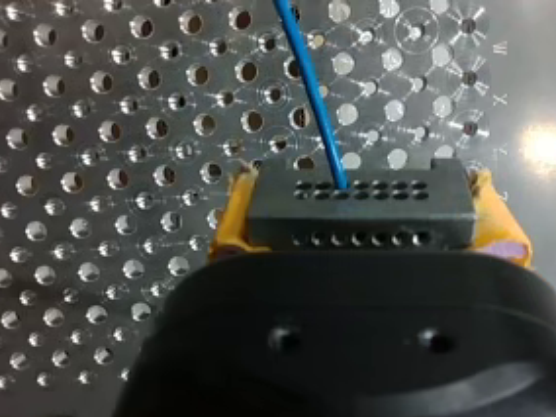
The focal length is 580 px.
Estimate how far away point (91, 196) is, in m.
0.254
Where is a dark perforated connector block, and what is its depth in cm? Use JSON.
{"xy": [404, 208], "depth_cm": 12.1}
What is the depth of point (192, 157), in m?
0.250
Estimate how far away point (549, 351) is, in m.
0.076
